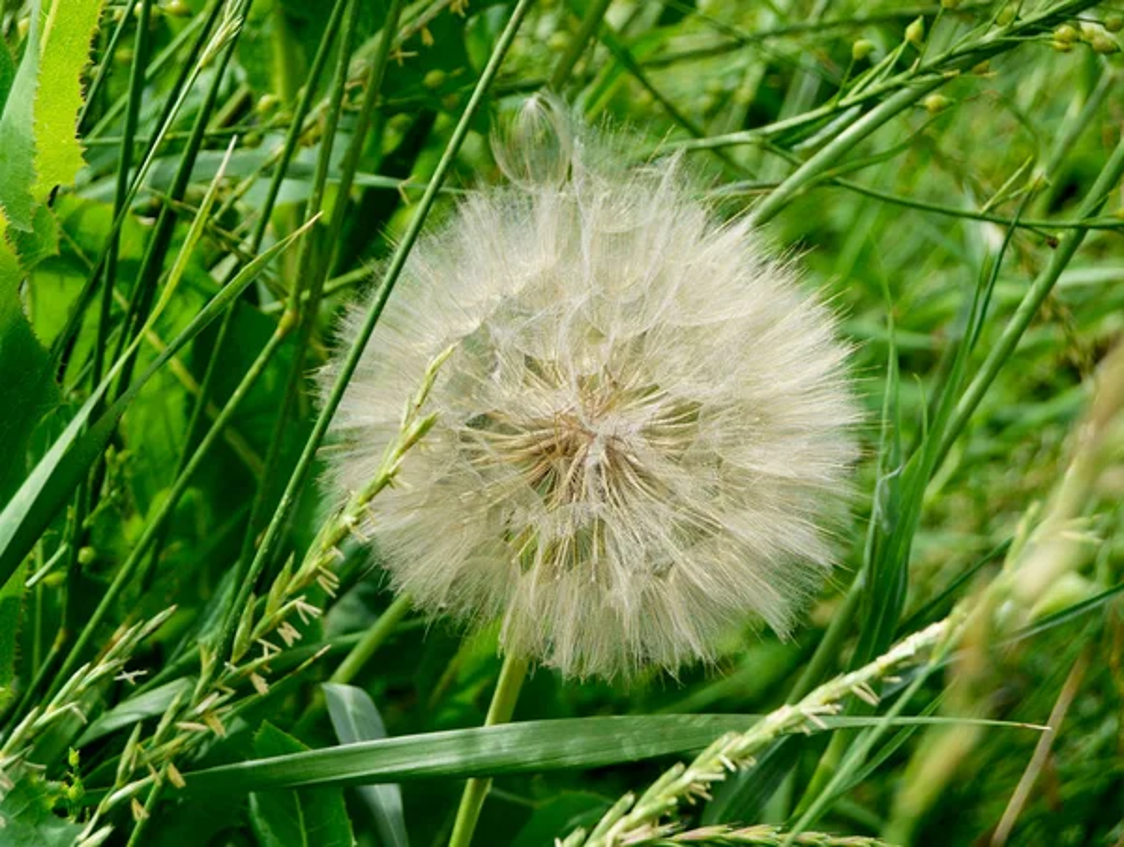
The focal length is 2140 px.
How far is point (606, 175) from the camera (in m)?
0.348
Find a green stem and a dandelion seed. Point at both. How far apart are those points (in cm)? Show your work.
Green stem: pixel (371, 639), depth ~ 36.1 cm
Dandelion seed: pixel (604, 416), depth ~ 33.8 cm
Gap in the image plane ~ 5.4 cm
Depth gap = 36.1 - 33.8 = 2.3 cm
Distance = sqrt(gap in the image plane**2 + depth gap**2) = sqrt(5.4**2 + 2.3**2) = 5.9 cm
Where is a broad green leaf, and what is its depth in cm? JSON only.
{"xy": [493, 748], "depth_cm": 30.4}
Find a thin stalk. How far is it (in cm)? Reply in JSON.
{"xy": [171, 503], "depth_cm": 30.9}
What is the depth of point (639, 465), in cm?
33.5
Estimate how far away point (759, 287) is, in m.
0.337
